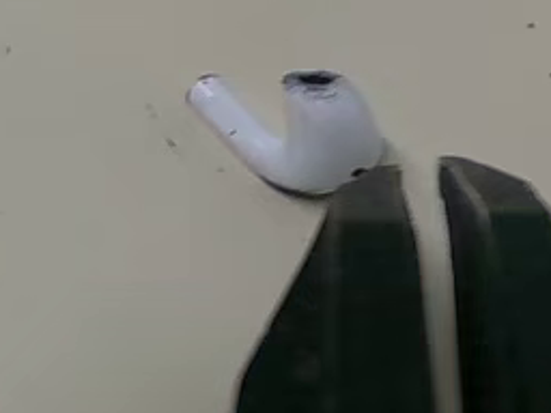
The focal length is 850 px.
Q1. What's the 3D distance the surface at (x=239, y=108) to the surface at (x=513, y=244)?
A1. around 54 mm

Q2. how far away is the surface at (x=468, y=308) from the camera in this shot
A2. around 77 mm

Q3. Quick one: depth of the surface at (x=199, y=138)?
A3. around 120 mm

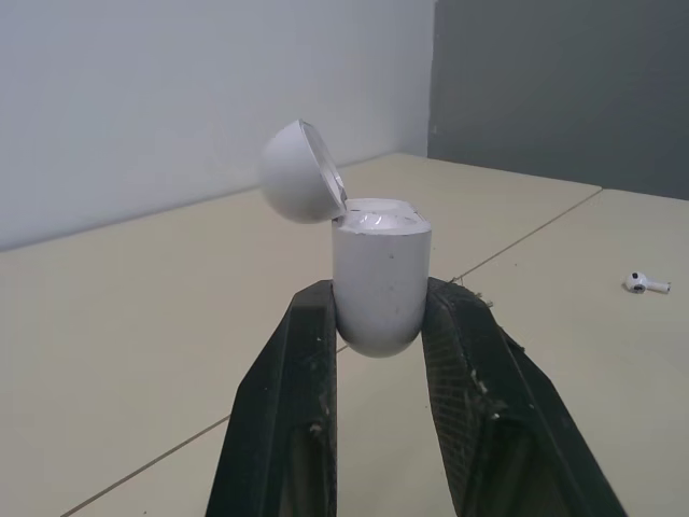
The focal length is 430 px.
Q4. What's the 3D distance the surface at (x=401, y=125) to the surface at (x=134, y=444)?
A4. around 783 mm

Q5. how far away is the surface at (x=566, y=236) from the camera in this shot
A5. around 451 mm

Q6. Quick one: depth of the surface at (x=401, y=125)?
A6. around 872 mm

